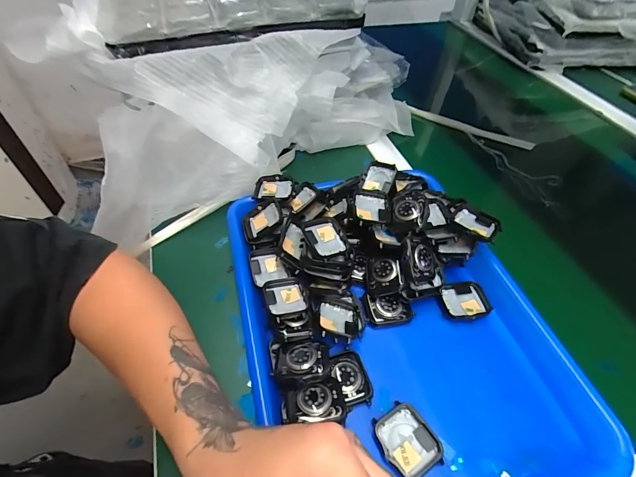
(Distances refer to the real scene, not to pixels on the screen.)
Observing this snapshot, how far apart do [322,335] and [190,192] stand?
248 millimetres

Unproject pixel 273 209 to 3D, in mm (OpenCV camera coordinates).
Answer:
(-47, -31, 363)

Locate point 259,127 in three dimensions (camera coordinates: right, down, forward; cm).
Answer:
(-6.2, -11.9, 37.3)

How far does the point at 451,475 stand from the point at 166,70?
1.443 feet

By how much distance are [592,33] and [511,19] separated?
15.1 centimetres

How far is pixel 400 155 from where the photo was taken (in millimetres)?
568

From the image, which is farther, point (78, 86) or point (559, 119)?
point (78, 86)

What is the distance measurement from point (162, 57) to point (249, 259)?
228 millimetres

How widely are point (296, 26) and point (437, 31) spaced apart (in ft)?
2.163

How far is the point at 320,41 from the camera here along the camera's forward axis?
0.380m

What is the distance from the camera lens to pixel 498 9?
2.532ft

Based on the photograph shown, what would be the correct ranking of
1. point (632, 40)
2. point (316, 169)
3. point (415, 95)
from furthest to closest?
point (415, 95)
point (632, 40)
point (316, 169)

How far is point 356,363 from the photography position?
0.289 meters

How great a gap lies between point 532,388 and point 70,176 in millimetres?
1696

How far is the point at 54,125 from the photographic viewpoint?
1312 mm

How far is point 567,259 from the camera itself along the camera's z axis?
56.8cm

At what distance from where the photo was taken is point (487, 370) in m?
0.299

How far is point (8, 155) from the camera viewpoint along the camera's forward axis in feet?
3.509

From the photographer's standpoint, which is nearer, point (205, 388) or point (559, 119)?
point (205, 388)

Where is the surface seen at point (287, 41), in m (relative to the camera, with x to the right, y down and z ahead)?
(-0.034, -0.218, 0.386)

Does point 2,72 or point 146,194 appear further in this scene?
point 2,72

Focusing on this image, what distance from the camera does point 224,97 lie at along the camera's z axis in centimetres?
37.2

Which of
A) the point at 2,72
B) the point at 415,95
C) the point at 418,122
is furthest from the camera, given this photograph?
the point at 2,72
